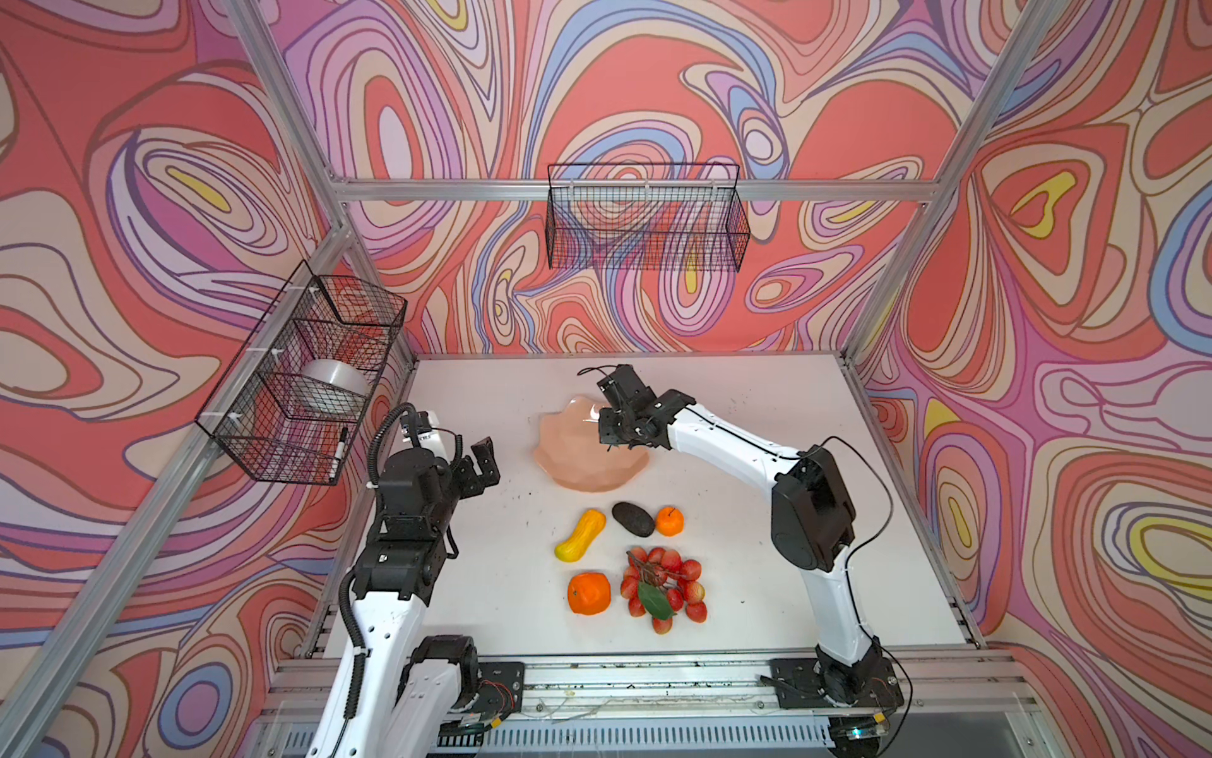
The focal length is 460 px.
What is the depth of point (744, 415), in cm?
112.6
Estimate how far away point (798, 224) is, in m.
1.019
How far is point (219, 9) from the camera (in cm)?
68.2
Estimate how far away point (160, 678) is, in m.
0.569
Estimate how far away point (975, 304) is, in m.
0.845
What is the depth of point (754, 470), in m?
0.573
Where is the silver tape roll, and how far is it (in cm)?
(346, 375), 75.6 cm
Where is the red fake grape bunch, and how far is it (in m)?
(657, 582), 0.816 m
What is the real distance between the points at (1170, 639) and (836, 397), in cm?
68.2
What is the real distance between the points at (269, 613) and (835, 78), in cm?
131.9
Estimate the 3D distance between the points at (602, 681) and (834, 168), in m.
1.052
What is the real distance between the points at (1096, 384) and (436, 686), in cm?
97.2
